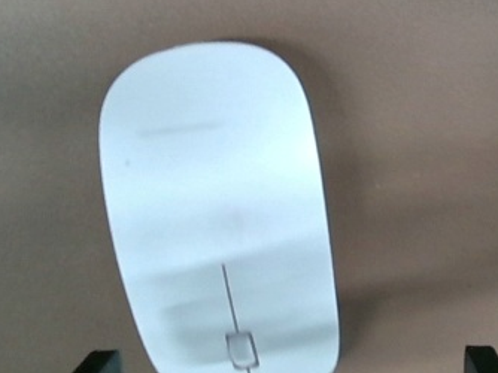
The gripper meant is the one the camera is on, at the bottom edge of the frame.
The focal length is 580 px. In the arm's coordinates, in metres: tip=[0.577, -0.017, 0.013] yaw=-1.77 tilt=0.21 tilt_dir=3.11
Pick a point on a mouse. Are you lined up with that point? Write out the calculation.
Mouse: pixel (210, 167)
Going straight down, the gripper lands at: (297, 338)
Gap right in the image ≈ -0.021 m
Gap up in the image ≈ 0.056 m
Image right, in the arm's axes = (cos(yaw), sin(yaw)) = (cos(-1.77), sin(-1.77)) = (-0.198, -0.980)
Image up, in the arm's axes = (-sin(yaw), cos(yaw)) = (0.980, -0.198)
Move = gap right × image right + gap up × image up = -0.021 × (-0.198, -0.980) + 0.056 × (0.980, -0.198) = (0.059, 0.009) m
New position = tip + move = (0.577, -0.017) + (0.059, 0.009) = (0.636, -0.008) m
Length of the move = √(0.059² + 0.009²) = 0.060 m
Lined up (within 0.02 m)? 0.060 ≥ 0.02, so no
